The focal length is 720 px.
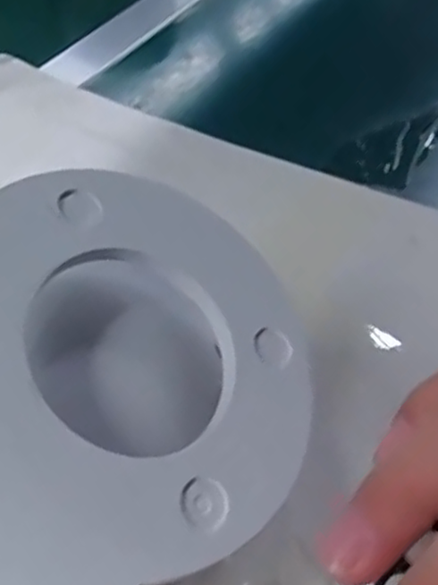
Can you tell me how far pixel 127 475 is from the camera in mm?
149

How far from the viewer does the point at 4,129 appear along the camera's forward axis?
0.409 meters

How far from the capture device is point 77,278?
0.594ft

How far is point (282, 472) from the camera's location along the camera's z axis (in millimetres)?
164

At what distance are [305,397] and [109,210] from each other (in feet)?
0.216

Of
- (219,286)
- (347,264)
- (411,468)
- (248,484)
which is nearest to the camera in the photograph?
(411,468)

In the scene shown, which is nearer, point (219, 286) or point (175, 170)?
point (219, 286)

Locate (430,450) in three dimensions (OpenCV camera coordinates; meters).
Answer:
(0.039, 0.029, 0.136)

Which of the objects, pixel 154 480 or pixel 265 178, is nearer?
pixel 154 480

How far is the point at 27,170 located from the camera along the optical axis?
1.297 ft

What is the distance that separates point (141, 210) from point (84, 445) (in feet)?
0.196

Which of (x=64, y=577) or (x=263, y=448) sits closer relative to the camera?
(x=64, y=577)

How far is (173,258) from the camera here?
0.178 meters

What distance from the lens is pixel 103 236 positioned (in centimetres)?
17.1

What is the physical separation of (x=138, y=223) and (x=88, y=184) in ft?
0.050

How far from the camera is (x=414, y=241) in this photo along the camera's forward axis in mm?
348

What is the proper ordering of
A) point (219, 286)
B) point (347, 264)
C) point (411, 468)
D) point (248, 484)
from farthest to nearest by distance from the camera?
point (347, 264)
point (219, 286)
point (248, 484)
point (411, 468)

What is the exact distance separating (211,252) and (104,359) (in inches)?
1.46

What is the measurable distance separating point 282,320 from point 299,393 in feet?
0.063

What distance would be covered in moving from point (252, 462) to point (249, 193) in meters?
0.234

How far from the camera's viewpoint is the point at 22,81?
439 mm

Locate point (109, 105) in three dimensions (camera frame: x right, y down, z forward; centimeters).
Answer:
(-6.5, -11.0, 41.7)

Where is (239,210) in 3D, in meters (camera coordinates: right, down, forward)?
(0.011, -0.043, 0.374)
